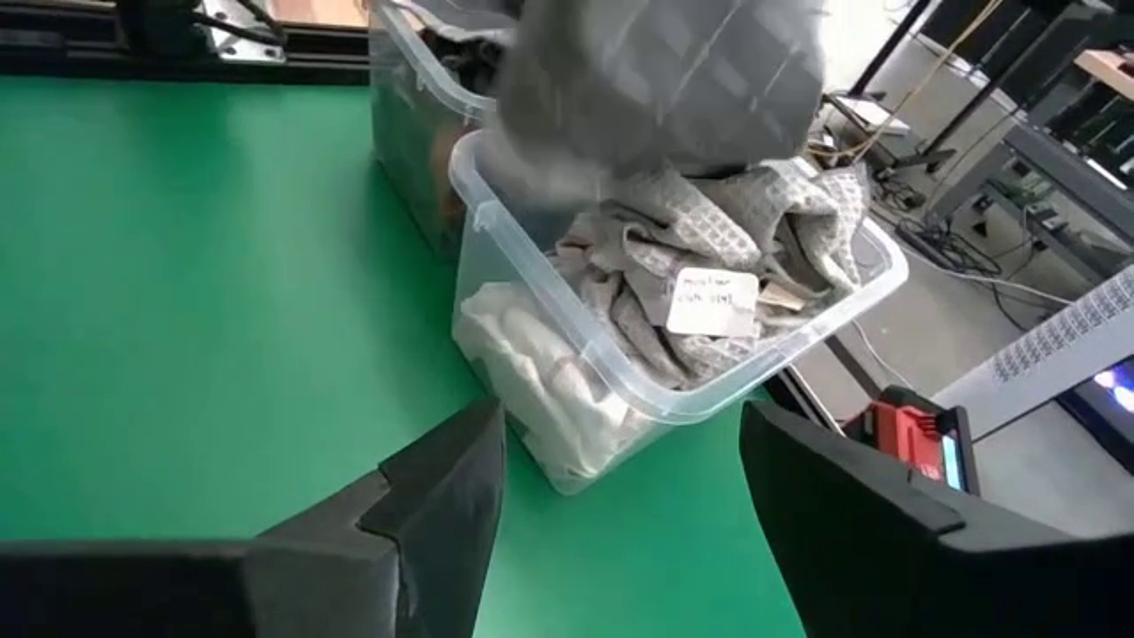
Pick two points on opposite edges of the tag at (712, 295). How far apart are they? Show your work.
Real size ≈ 2.5 cm
Opposite edges: (710, 333), (715, 269)
Size in the image = √((715 - 710)² + (333 - 269)²) = 64 px
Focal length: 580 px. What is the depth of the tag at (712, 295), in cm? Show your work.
Distance from the camera = focal length × real size / size in the image = 580 × 2.5 / 64 = 22.7 cm
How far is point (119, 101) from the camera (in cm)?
39.0
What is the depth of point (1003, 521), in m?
0.061
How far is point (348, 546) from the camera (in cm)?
5.5
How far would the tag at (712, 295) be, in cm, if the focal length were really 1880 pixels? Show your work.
Distance from the camera = focal length × real size / size in the image = 1880 × 2.5 / 64 = 73.4 cm
